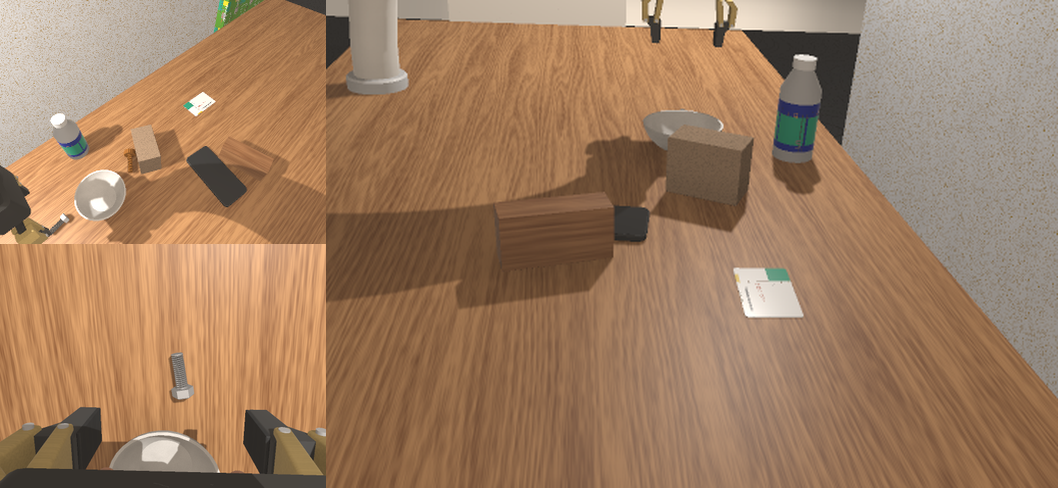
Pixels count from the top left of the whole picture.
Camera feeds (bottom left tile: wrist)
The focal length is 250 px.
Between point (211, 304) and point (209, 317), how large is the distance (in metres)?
0.012

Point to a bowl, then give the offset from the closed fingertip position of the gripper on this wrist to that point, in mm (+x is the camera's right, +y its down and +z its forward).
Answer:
(164, 454), offset (-4, 63, 132)

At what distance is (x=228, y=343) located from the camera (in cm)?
24.1

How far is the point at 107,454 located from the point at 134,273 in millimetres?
193

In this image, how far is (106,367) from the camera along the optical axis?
254mm

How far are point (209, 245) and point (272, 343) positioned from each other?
0.107 m

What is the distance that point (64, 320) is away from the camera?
9.67 inches

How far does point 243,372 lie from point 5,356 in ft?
0.795

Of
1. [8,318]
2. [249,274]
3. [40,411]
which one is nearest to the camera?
[249,274]

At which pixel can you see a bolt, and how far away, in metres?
(180,378), 0.237 metres

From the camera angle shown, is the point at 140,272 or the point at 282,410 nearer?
the point at 140,272

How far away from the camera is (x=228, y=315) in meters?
0.235

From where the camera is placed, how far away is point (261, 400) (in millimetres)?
252

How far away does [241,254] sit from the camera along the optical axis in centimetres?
22.3

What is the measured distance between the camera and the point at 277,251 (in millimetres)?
220

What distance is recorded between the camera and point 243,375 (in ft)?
0.812

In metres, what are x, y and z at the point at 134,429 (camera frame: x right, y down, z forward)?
(-0.031, 0.068, 0.268)

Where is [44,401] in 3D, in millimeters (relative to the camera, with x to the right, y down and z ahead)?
(-126, 38, 267)

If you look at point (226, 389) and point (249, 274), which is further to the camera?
point (226, 389)
